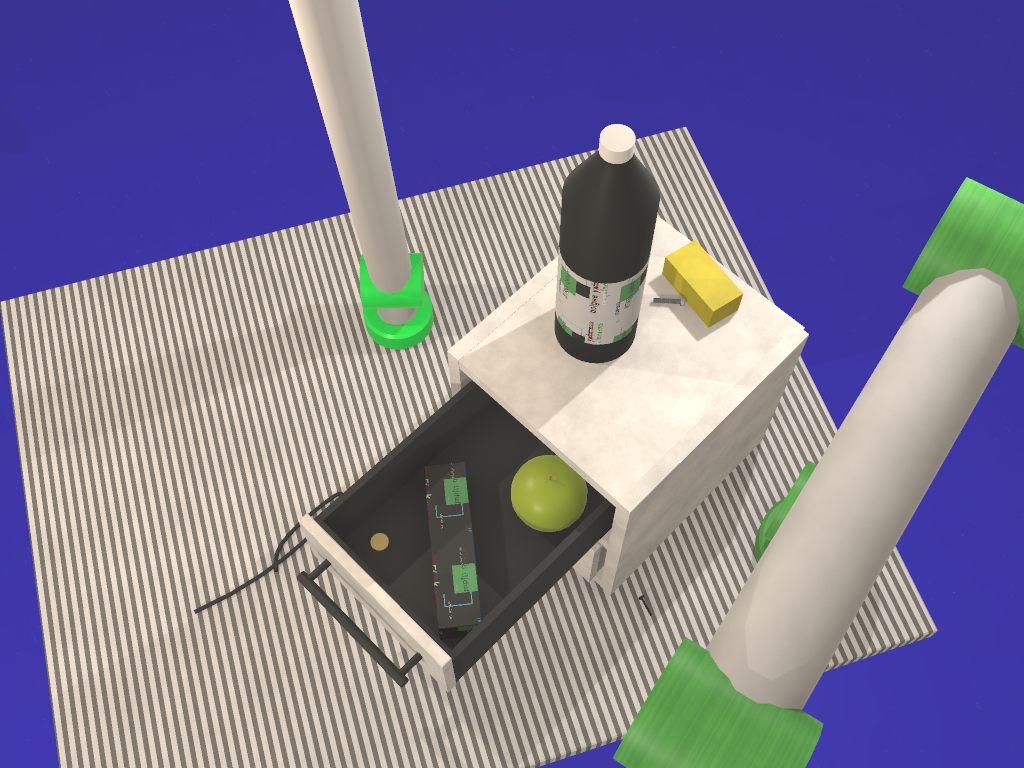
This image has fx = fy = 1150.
The spot at pixel column 458, row 591 is how far from the camera? I need it in m. Reply in plain English. -> From the lens, the spot at pixel column 458, row 591 is about 1.19 metres away.
How far away from the viewer does the box at column 452, row 550 sit? I need it in m. Reply in plain English. -> The depth of the box at column 452, row 550 is 1.21 metres.
Could you tell me how far apart the bottle at column 604, row 249 and the box at column 452, row 550 really are? I need it in m. Reply in plain English. -> The box at column 452, row 550 lies at a distance from the bottle at column 604, row 249 of about 0.37 metres.
Out of the bottle at column 604, row 249 and the coin at column 379, row 541, which one is the farther away? Reply in plain English. -> Ranking the bottle at column 604, row 249 and the coin at column 379, row 541 by depth, the farther comes out as the coin.
Estimate how far from the lens the spot at pixel column 846, row 570 is. I need it in m. Reply in plain English. -> The estimated depth of the spot at pixel column 846, row 570 from the camera is 0.82 metres.
Order the spot at pixel column 426, row 311 and the spot at pixel column 631, row 432 by distance to the camera: which is closest? Reply in plain English. -> Of the spot at pixel column 631, row 432 and the spot at pixel column 426, row 311, the one nearer the lens is the spot at pixel column 631, row 432.
Which is farther from the spot the photo was taken from, the spot at pixel column 236, row 101 or the spot at pixel column 64, row 393? Reply in plain English. -> As for the spot at pixel column 236, row 101 and the spot at pixel column 64, row 393, the farther away is the spot at pixel column 236, row 101.
Could you check if the spot at pixel column 413, row 520 is closer to the camera than 0.8 metres? Yes or no? -> No
